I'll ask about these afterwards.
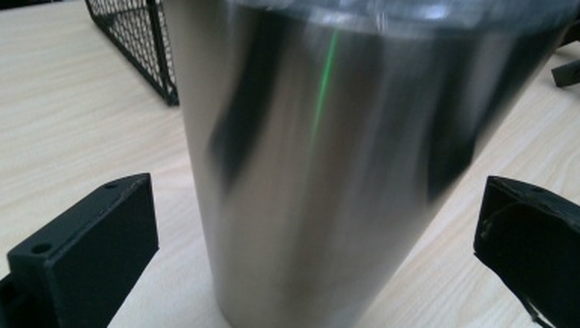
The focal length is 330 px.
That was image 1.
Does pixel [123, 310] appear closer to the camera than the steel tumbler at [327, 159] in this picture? no
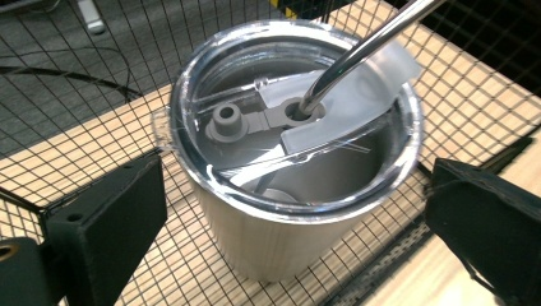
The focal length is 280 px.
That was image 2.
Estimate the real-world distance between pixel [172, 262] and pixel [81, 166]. 14 centimeters
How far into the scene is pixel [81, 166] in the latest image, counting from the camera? 27 centimeters
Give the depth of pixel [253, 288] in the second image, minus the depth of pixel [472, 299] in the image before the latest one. 4 centimeters
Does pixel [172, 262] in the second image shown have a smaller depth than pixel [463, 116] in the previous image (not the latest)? no
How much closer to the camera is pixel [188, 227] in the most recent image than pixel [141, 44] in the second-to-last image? 10 centimeters
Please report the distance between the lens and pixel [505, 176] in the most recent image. 28 centimeters
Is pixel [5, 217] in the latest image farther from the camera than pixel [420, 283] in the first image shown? yes
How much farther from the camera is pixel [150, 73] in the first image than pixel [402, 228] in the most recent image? 6 centimeters
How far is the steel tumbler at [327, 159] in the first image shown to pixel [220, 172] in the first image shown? 3 centimeters
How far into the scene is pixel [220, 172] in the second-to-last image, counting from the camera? 8 centimeters
